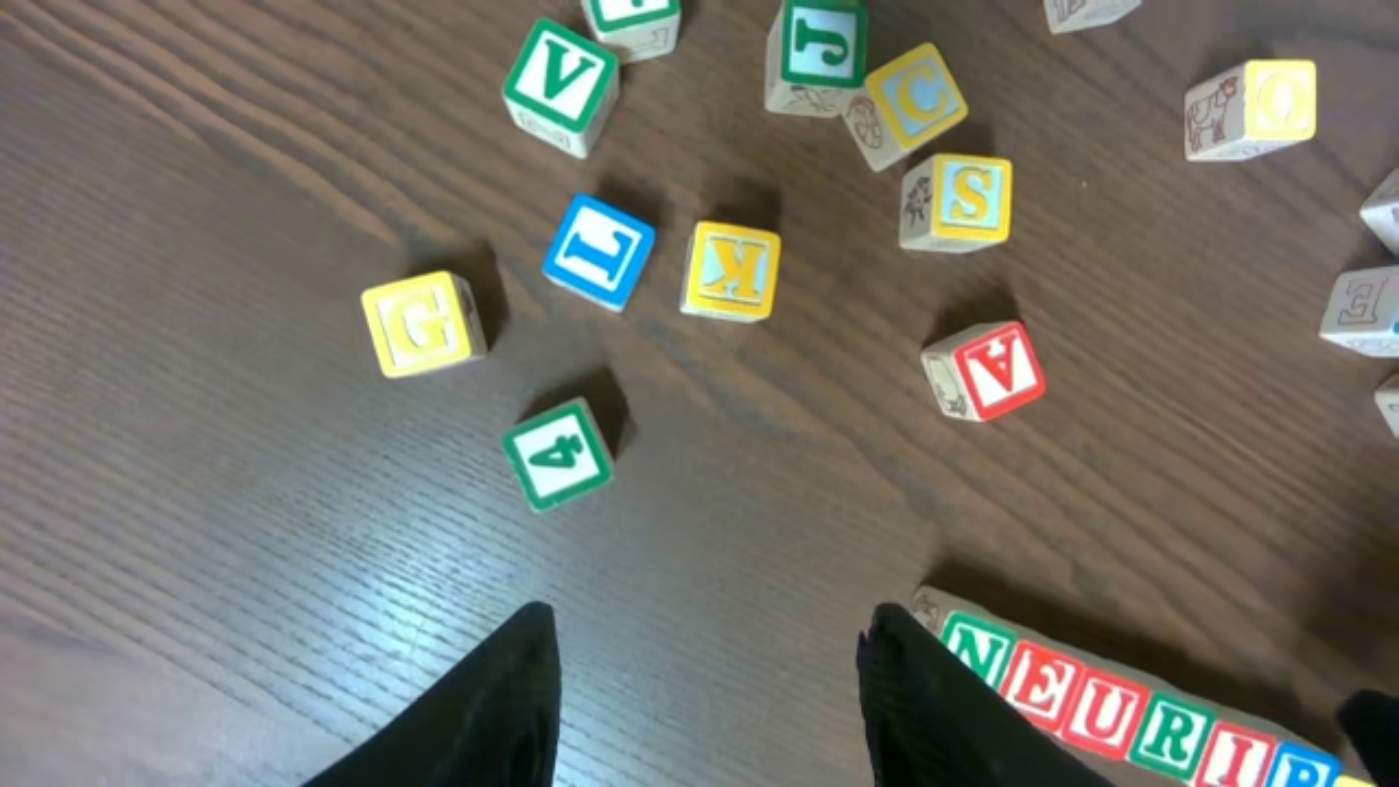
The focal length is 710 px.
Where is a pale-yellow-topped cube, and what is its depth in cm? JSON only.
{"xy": [420, 309], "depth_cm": 23.5}
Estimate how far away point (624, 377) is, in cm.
27.4
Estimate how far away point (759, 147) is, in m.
0.28
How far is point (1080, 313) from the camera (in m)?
0.29
